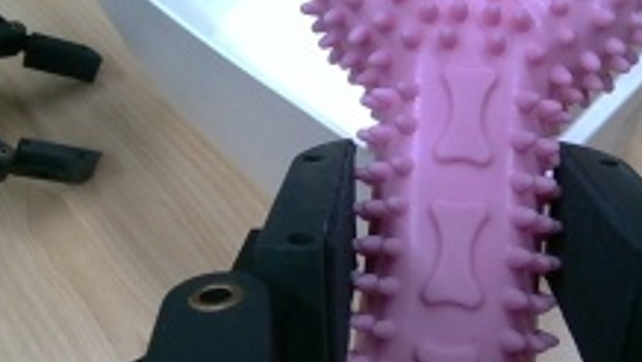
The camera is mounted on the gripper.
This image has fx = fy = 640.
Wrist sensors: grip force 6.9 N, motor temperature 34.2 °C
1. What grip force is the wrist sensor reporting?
6.9 N
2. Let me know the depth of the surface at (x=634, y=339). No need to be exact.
3 inches
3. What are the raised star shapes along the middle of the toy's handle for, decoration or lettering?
They're bone shapes, not stars, and look decorative.
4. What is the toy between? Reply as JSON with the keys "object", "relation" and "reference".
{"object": "toy", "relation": "between", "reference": "black gripper jaws"}
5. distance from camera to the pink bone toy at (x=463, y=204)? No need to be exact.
4 inches
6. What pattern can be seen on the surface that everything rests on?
Wood grain
